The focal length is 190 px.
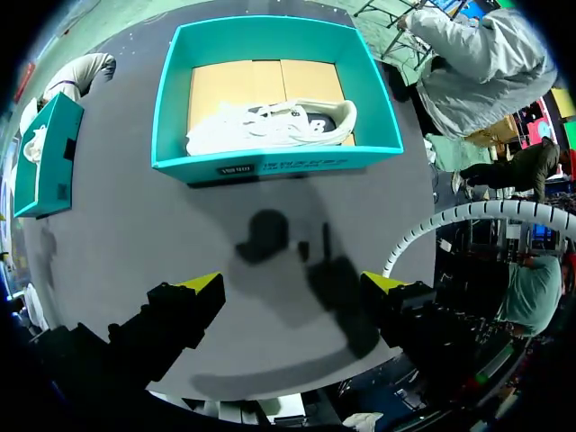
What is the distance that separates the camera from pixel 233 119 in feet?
0.855

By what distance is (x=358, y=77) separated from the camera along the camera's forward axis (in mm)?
314

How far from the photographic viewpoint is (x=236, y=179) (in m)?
0.343

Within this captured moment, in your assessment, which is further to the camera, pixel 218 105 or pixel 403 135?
pixel 403 135

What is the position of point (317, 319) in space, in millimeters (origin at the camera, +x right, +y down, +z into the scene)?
(56, 252, 370)

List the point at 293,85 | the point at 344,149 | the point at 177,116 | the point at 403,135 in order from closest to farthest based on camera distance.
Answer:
the point at 344,149, the point at 177,116, the point at 293,85, the point at 403,135

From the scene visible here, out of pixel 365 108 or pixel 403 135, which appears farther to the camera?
pixel 403 135

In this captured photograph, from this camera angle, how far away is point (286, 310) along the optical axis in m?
0.357

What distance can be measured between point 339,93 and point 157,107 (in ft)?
1.258

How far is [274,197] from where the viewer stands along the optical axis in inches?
14.11

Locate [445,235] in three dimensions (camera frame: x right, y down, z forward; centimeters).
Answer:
(154.9, 28.6, 145.6)

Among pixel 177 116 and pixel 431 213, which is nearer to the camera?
pixel 177 116

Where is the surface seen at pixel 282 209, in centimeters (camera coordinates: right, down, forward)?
(-1.9, 0.4, 36.0)

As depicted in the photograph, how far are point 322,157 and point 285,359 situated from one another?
1.480 feet

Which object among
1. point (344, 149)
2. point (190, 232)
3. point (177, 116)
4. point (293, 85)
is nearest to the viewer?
point (344, 149)

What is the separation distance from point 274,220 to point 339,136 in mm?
190

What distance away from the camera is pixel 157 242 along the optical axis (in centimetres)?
30.7

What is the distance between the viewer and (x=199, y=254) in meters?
0.326

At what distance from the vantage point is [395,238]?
416 millimetres

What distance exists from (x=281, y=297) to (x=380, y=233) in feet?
0.859

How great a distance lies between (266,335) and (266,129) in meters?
0.402

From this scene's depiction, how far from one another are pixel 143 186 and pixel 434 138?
2.168 meters

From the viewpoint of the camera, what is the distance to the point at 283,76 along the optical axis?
14.10 inches
